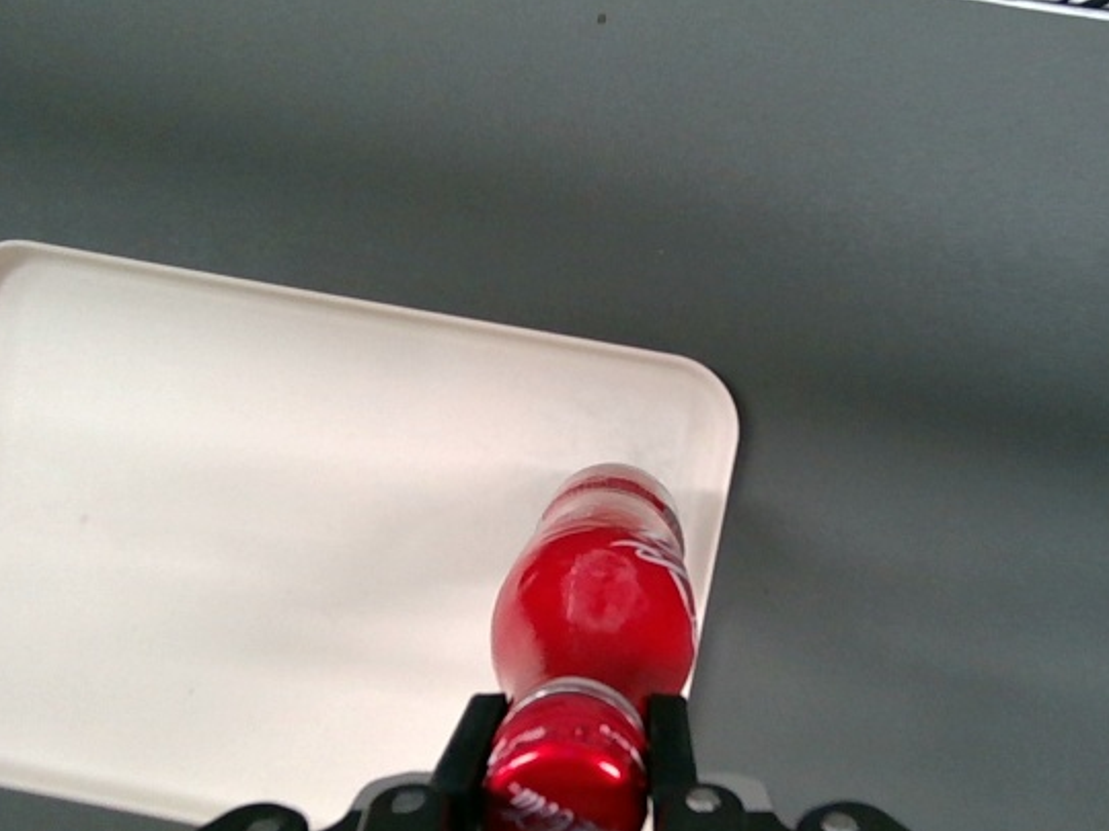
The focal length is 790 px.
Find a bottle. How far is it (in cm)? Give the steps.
Pixel: (594, 616)
Edge pixels: (498, 673), (685, 681)
Apparent size = √((685 − 498)² + (681 − 673)²) = 187 px
True size ≈ 4.3 cm
Distance from the camera = focal length × true size ÷ apparent size = 790 × 4.3 ÷ 187 = 18.2 cm
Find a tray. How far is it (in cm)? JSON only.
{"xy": [247, 503], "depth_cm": 38.4}
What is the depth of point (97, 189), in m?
0.376
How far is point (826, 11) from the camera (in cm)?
36.0
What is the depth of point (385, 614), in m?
0.386
